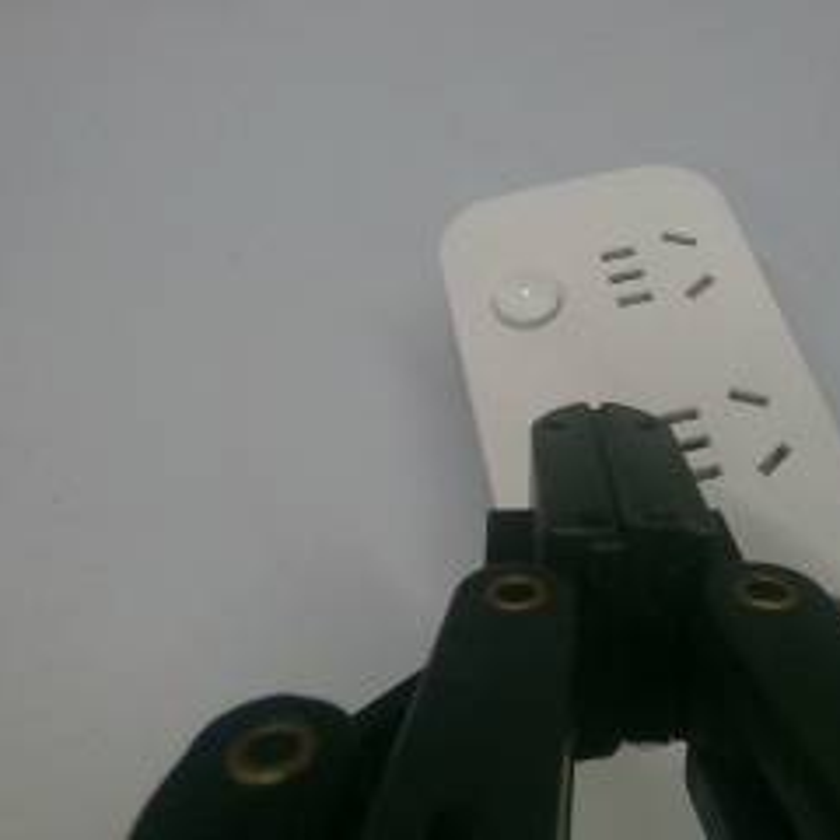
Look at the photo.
(1) Depth of the round button seen at 526,288 from the viewer? Round it. Answer in a sentence.
Solution: In this image, the depth of the round button seen at 526,288 is roughly 16 centimeters.
(2) For the round button seen at 526,288, is its width over 3 centimeters? Reply YES or NO.
Solution: NO
